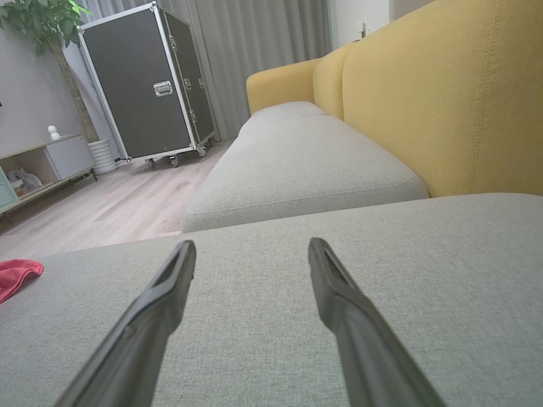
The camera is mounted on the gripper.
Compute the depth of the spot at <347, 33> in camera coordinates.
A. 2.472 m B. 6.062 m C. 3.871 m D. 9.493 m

A

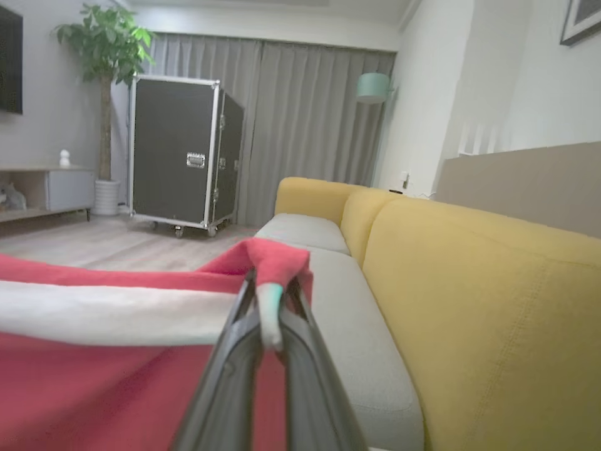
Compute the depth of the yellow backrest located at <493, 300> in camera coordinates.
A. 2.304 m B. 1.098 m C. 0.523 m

C

